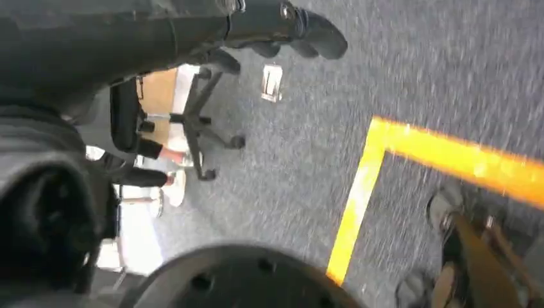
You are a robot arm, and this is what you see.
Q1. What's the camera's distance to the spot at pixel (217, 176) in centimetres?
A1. approx. 106.3 centimetres

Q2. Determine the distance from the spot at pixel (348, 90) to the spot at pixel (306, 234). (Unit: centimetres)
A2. approx. 36.4 centimetres

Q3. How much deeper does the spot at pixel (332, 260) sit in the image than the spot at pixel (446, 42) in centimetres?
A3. approx. 17.9 centimetres

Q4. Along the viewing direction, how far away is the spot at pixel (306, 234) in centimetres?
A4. approx. 69.5 centimetres

